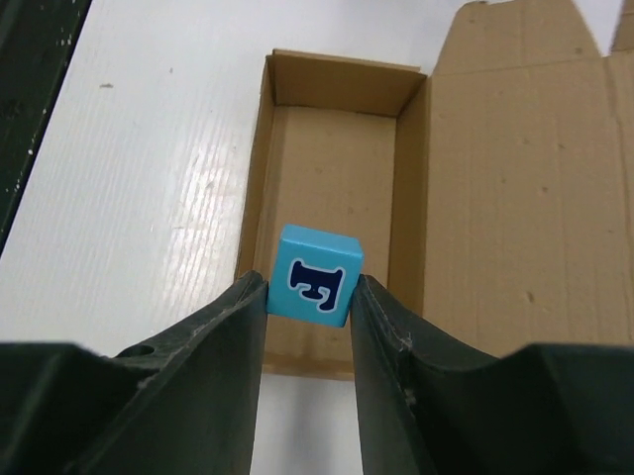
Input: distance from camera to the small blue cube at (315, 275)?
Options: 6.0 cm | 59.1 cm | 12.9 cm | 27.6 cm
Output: 12.9 cm
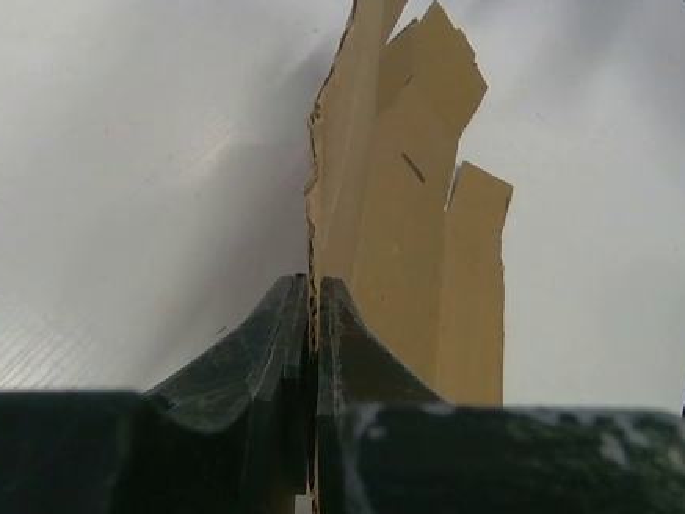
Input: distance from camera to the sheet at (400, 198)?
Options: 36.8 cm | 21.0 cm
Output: 36.8 cm
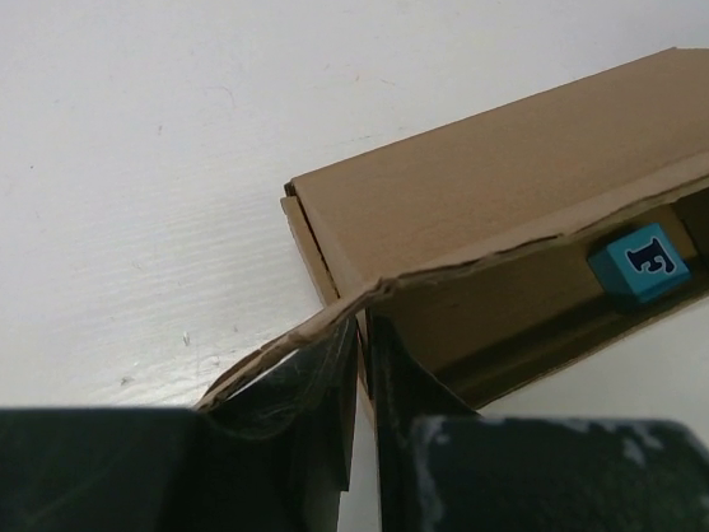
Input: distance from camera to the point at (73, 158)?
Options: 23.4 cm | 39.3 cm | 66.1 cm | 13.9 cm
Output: 23.4 cm
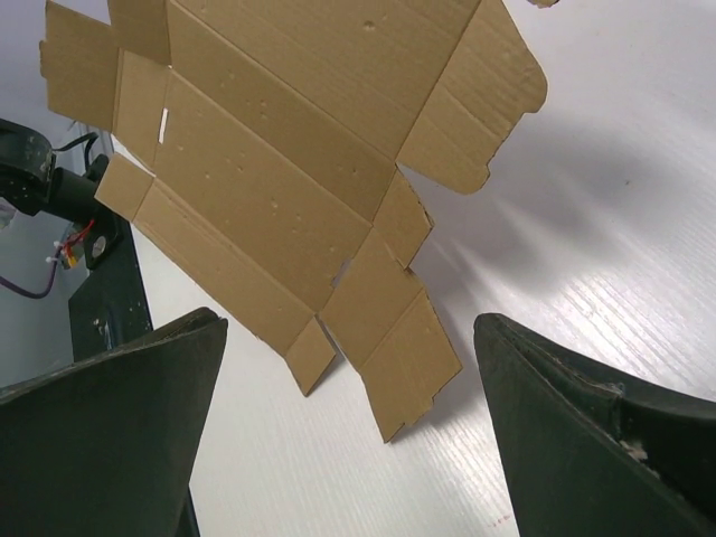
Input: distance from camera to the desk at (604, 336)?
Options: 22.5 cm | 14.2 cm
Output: 22.5 cm
